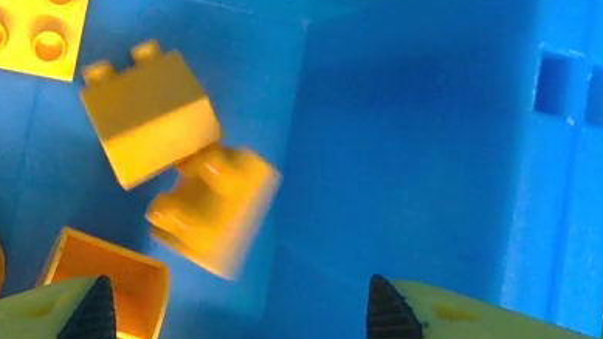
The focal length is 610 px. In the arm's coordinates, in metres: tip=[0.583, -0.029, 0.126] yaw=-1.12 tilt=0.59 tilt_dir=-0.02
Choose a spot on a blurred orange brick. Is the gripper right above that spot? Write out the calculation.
Blurred orange brick: pixel (211, 209)
Going straight down, the gripper lands at: (172, 233)
Error right in the picture ≈ 0.010 m
Error up in the picture ≈ 0.005 m
Picture right, in the arm's axes = (cos(yaw), sin(yaw)) = (cos(-1.12), sin(-1.12)) = (0.436, -0.900)
Picture up, in the arm's axes = (-sin(yaw), cos(yaw)) = (0.900, 0.436)
Move = error right × picture right + error up × picture up = 0.010 × (0.436, -0.900) + 0.005 × (0.900, 0.436) = (0.009, -0.007) m
Target = tip + move = (0.583, -0.029) + (0.009, -0.007) = (0.592, -0.036) m
Length of the move = √(0.009² + (-0.007)²) = 0.011 m
Lined up (within 0.02 m)? 0.011 < 0.02, so yes
